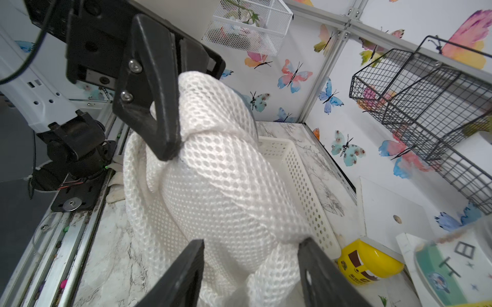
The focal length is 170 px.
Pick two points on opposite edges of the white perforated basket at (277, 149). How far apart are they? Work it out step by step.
True size ≈ 33.5 cm
Edges: (271, 137), (340, 249)
Size in the image = √((340 − 271)² + (249 − 137)²) = 132 px
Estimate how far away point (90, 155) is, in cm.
38.4
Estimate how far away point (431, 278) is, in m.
0.191
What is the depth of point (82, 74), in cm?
10.6
